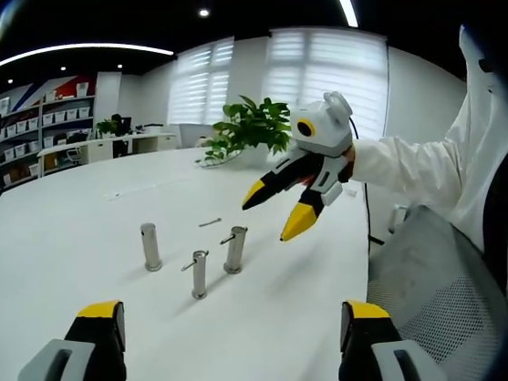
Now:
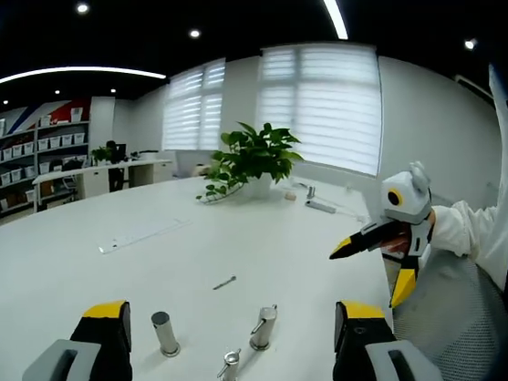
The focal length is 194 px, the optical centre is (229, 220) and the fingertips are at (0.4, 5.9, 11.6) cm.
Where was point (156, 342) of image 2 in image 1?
[143, 260]
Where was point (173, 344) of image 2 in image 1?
[157, 260]
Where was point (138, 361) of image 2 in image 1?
[126, 273]
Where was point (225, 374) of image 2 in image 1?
[193, 274]
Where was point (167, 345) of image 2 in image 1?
[151, 260]
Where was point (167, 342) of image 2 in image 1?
[151, 256]
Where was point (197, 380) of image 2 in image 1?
[172, 290]
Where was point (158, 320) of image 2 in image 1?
[145, 228]
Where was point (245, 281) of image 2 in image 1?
[229, 222]
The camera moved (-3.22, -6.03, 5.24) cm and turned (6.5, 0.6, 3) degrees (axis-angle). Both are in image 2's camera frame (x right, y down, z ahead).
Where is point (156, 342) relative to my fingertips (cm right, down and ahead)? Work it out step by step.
Match in image 1: (143, 260)
Lens distortion: too large to triangulate
Depth ~ 19.8 cm
Right of the camera ~ -9.3 cm
Down from the camera ~ 15.4 cm
Offset = (right, down, depth) - fingertips = (-9.3, 15.4, 19.8) - (0.4, 5.9, 11.6) = (-9.7, 9.5, 8.2) cm
Would closing now pinch that exact spot? no
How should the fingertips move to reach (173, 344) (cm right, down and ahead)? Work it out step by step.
Match in image 1: (157, 260)
Lens distortion: too large to triangulate
Depth ~ 18.3 cm
Right of the camera ~ -6.4 cm
Down from the camera ~ 14.3 cm
Offset = (right, down, depth) - fingertips = (-6.4, 14.3, 18.3) - (0.4, 5.9, 11.6) = (-6.8, 8.4, 6.7) cm
Would closing now pinch that exact spot? no
